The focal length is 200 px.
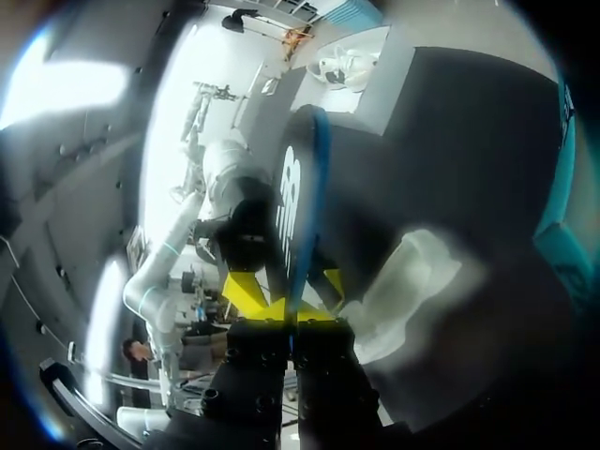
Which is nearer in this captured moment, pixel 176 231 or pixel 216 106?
pixel 176 231

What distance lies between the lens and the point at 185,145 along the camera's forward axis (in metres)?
1.21

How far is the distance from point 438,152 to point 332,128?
14.32 inches

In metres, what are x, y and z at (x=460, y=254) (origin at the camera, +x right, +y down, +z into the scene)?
(0.254, 0.042, 0.219)

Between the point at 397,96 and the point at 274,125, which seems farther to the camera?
the point at 274,125

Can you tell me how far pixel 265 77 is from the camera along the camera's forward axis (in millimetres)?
3426

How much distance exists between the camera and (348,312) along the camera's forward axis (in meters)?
0.24

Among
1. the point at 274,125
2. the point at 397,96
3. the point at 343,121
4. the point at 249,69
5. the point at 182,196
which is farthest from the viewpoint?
the point at 249,69

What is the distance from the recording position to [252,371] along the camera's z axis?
2.45 inches

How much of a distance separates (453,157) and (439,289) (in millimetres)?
218

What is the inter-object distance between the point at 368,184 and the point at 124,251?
458.7 cm

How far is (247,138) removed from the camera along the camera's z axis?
1.65 meters

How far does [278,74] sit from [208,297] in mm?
5894

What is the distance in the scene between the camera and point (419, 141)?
0.30 metres

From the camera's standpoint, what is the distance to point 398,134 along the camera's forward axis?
1.125 feet

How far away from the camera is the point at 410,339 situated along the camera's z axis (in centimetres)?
26.2

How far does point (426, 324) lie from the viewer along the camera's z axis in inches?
9.64

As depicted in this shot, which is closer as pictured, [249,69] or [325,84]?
[325,84]

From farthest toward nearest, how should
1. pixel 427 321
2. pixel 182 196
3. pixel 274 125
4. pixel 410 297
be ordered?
pixel 182 196
pixel 274 125
pixel 427 321
pixel 410 297

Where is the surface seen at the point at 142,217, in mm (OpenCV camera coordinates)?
(-3847, -235, 3937)

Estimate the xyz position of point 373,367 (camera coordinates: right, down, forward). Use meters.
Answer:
(0.165, 0.291, 0.308)

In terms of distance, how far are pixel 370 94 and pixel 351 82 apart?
6.88 inches

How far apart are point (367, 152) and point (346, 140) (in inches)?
3.77
